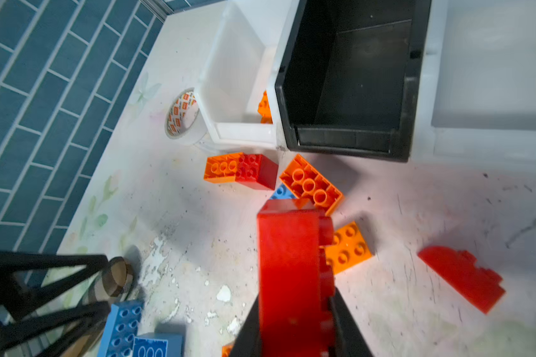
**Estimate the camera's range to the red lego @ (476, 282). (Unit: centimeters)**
I'd say 14 cm.

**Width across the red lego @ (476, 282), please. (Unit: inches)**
Best guess: 1 in.

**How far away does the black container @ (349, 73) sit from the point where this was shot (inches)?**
It's 10 in away.

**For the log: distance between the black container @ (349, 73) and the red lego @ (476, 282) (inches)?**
That's roughly 9 in.

